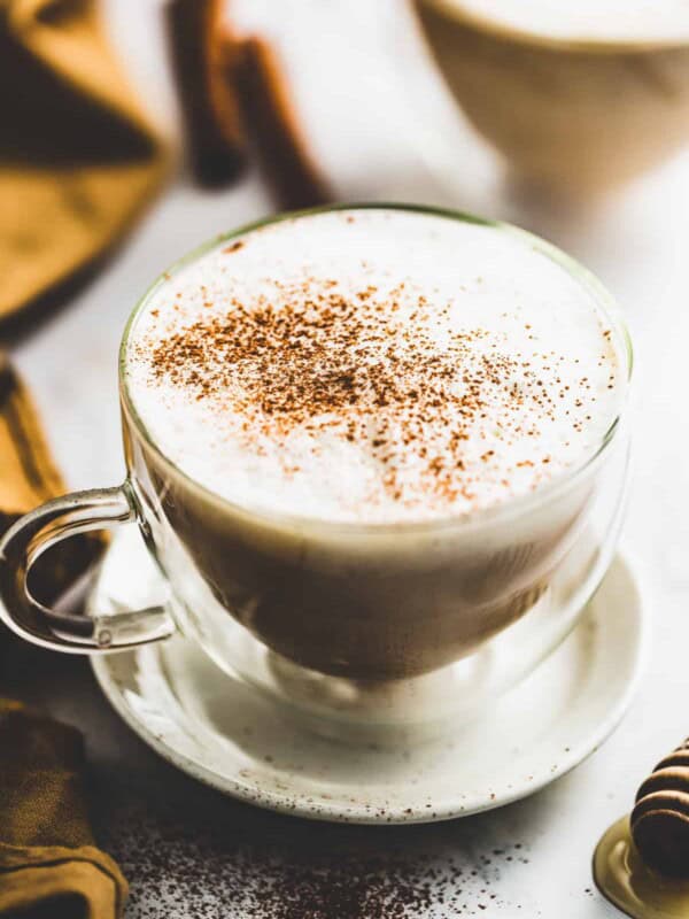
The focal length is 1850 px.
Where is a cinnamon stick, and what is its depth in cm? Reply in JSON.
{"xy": [273, 124], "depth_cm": 58.9}
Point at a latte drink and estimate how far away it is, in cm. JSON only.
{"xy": [371, 431], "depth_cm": 37.1}
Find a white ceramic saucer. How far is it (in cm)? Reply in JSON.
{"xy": [371, 775], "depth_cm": 39.4}
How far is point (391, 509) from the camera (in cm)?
35.6
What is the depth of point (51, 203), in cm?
56.5
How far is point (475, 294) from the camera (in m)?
0.40
